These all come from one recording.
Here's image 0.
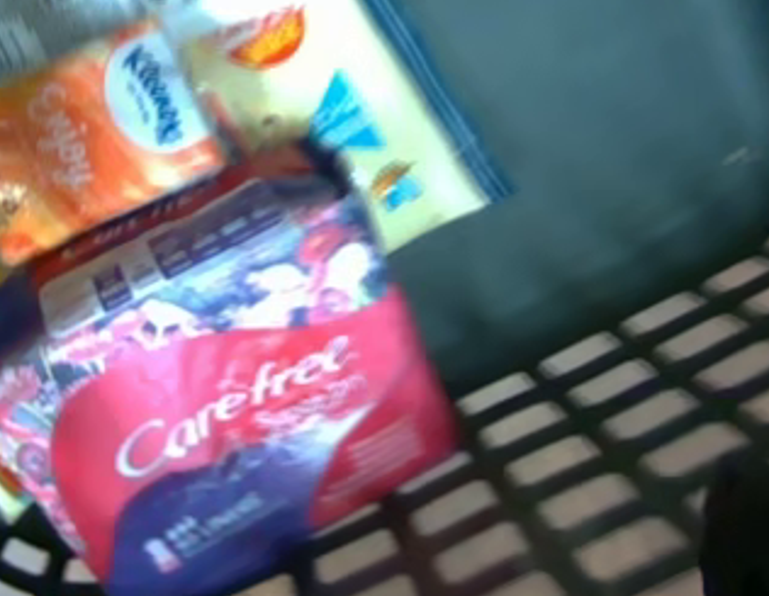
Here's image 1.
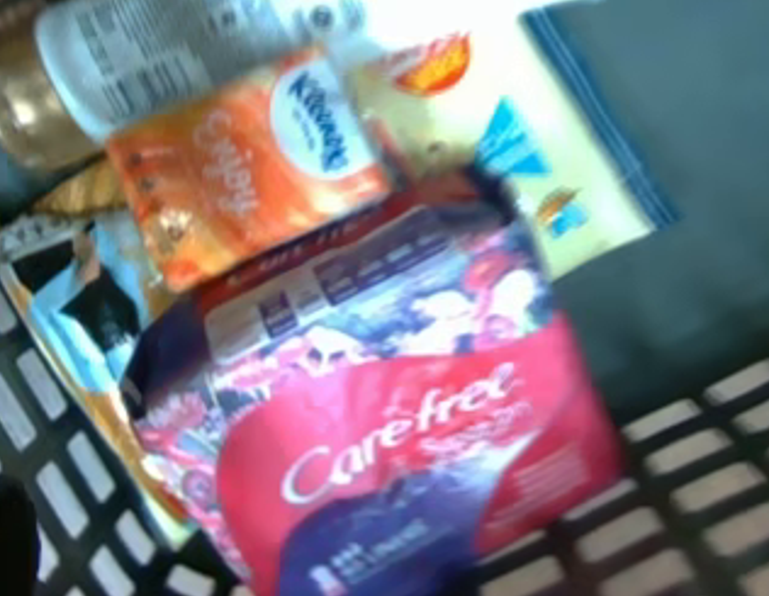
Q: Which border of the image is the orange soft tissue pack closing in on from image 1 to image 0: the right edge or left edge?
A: left edge
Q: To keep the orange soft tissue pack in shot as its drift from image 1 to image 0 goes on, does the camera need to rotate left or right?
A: left
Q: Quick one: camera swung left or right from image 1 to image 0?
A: right
